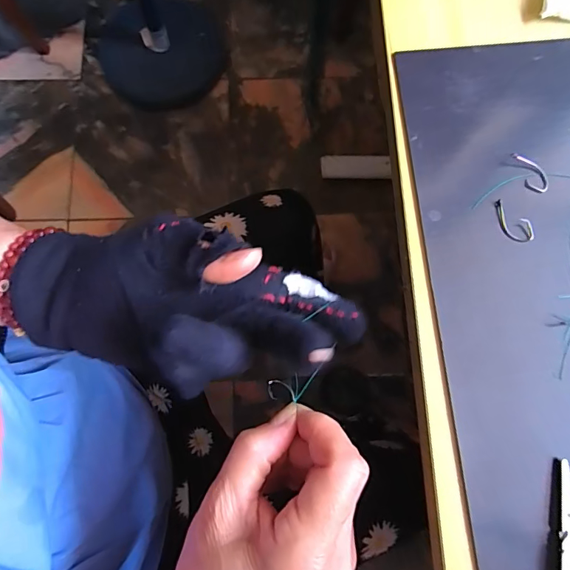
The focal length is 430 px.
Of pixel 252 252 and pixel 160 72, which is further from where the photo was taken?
pixel 160 72

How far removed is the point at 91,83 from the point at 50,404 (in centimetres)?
110.8

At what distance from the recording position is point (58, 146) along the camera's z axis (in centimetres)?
112.4

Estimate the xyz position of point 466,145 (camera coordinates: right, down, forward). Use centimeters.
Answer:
(9.6, -7.4, 22.8)

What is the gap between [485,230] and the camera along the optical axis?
0.218 meters

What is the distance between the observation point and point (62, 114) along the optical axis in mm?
1142

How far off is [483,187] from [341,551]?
0.187m

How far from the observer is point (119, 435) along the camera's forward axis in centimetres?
36.9

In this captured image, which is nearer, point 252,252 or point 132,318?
point 252,252

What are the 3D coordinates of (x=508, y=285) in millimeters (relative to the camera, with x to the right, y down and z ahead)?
(109, 0, 212)

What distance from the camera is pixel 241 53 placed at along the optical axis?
1.207 m

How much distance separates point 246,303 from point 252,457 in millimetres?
79

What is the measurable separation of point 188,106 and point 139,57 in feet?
0.623

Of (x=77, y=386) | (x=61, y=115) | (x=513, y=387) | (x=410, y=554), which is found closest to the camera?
(x=513, y=387)

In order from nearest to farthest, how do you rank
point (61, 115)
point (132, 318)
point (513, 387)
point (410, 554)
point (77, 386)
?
point (513, 387), point (132, 318), point (77, 386), point (410, 554), point (61, 115)

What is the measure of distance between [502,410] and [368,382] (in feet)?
2.730

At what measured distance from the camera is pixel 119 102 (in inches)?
45.64

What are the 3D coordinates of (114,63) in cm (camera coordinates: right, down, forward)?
(-45.9, -59.7, 116.7)

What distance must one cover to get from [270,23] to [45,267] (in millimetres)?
1223

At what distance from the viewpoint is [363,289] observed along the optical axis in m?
1.026

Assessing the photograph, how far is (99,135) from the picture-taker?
1.137 metres

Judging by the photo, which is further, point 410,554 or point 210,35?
point 210,35

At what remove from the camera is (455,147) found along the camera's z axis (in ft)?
0.749
